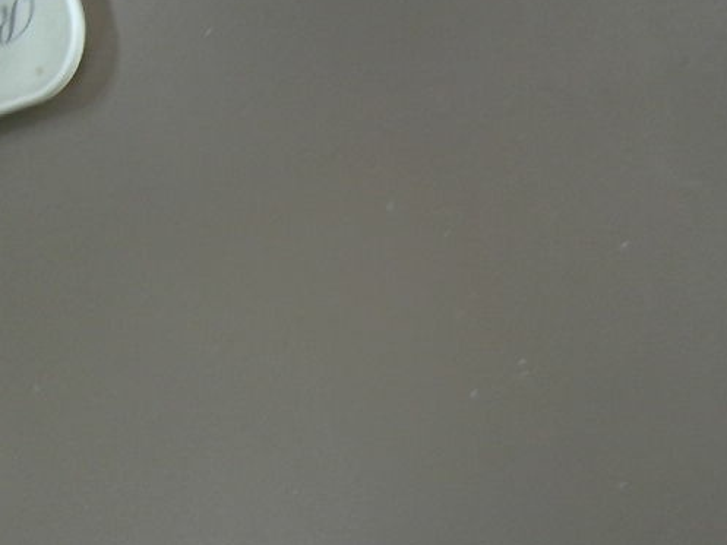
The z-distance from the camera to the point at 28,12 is 13.1 in.
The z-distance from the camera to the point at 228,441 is 12.8 in.
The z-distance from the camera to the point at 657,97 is 10.2 in.
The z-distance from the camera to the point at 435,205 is 11.3 in.
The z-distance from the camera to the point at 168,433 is 13.2 in.
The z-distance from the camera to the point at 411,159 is 11.4 in.
